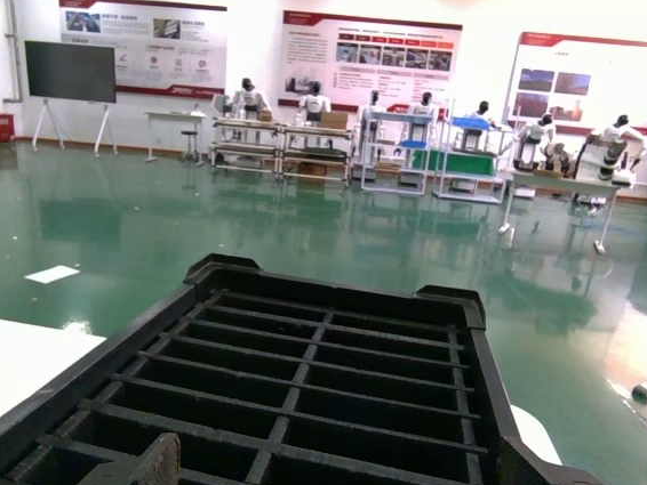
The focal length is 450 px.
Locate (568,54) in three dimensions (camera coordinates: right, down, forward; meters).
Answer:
(3.129, -2.409, 5.812)

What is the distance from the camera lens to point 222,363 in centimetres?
42.5

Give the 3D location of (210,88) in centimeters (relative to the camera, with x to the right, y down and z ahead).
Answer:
(-162.9, -222.9, 647.7)

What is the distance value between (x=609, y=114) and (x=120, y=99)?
6776mm

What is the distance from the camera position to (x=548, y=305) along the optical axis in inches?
114.43

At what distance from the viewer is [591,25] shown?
5.769 m

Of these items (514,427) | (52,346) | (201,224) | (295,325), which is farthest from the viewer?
(201,224)

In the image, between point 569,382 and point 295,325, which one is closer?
point 295,325

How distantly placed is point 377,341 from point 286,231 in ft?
11.310

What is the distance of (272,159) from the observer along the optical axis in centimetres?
610.7

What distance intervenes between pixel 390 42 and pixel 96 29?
4207 mm

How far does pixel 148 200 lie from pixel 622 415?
416.3 cm

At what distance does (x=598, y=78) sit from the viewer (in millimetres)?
5832

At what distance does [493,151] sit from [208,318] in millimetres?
5864

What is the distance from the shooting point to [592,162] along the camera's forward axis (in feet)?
14.113

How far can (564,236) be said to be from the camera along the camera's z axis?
4.619 m

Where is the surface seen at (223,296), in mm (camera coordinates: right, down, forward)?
(-121, 65, 539)

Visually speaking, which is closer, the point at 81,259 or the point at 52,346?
the point at 52,346

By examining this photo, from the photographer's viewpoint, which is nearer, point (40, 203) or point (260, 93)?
point (40, 203)

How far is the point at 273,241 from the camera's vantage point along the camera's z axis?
11.696ft

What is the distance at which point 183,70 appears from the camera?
6.453 m

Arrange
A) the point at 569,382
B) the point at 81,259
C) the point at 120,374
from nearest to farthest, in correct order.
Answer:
the point at 120,374 < the point at 569,382 < the point at 81,259

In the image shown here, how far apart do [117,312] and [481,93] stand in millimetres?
5514
